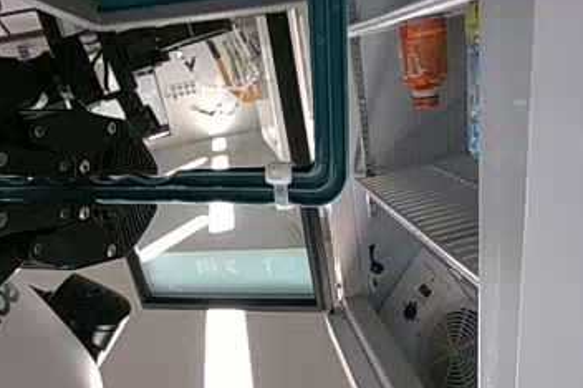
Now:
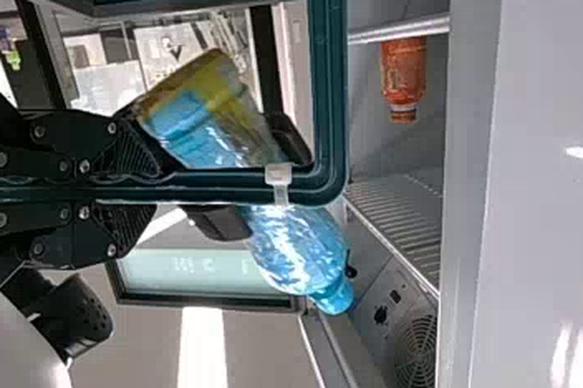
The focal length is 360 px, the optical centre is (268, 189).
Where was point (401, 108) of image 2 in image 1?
[423, 94]
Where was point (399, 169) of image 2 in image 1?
[423, 160]
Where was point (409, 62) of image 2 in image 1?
[429, 45]
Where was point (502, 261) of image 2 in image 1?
[549, 234]
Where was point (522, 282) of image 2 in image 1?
[573, 256]
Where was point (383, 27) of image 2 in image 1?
[402, 6]
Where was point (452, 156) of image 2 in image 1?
[488, 125]
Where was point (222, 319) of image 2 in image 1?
[246, 320]
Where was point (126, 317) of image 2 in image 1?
[152, 320]
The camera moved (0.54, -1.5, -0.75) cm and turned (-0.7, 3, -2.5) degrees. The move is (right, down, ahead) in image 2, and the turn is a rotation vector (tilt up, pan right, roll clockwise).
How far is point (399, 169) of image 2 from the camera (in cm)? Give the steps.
Match in image 1: (423, 160)
Lens distortion: small
Without the rotation = (423, 160) rotated by (0.7, -3, 2.5) degrees = (402, 162)
Disparity in y = 162 - 169 = -7 px, too small to triangulate
Estimated depth ~ 77.7 cm
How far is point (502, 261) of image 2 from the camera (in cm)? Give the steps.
Match in image 1: (549, 234)
Lens distortion: small
Without the rotation = (549, 234) rotated by (0.7, -3, 2.5) degrees = (517, 239)
Disparity in y = 239 - 261 = -22 px
Pixels from centre = 239 - 189 = 50 px
Depth = (focal length * move down - pixels from centre * move ahead) / disparity = (360 * (-1.5) - 50 * (-0.75)) / (-22) = (-540 - (-37.5)) / (-22) = -502.5 / (-22) = 22.8 cm
